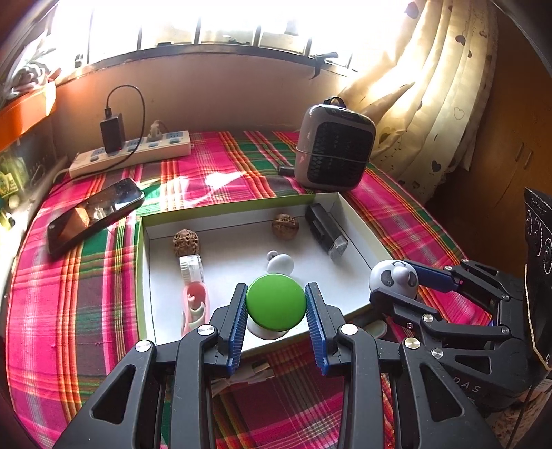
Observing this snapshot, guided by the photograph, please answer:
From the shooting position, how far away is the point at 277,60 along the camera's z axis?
15.26 inches

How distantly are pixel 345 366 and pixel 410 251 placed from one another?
0.273 metres

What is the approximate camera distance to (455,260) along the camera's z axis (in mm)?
285

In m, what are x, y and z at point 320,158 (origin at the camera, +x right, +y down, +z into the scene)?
(0.063, -0.108, 0.285)

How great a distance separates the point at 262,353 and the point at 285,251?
0.112 metres

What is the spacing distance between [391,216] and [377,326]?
0.748 feet

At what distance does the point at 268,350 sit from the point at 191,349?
0.309 ft

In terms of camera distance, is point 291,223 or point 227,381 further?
point 291,223

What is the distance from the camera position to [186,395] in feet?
0.147

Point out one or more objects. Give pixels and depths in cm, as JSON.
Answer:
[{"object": "open white box", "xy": [348, 211], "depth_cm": 25.5}, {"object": "pink-and-white clip", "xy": [195, 294], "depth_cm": 16.1}, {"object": "green-capped white knob", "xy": [276, 301], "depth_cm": 10.6}, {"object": "power strip", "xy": [131, 154], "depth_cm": 28.8}, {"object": "phone", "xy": [93, 214], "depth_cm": 19.9}, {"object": "small heater", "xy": [333, 152], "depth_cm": 28.0}]

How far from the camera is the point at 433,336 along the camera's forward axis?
87mm

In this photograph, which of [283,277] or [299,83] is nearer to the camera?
[283,277]

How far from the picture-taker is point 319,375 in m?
0.146

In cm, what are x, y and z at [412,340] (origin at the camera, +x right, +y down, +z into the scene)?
(5.4, 4.2, 6.4)

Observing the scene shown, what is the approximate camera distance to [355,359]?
0.199 feet

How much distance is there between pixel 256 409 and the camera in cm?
11.9

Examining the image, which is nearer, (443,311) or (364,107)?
(443,311)

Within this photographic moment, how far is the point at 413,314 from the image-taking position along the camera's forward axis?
11.0 centimetres
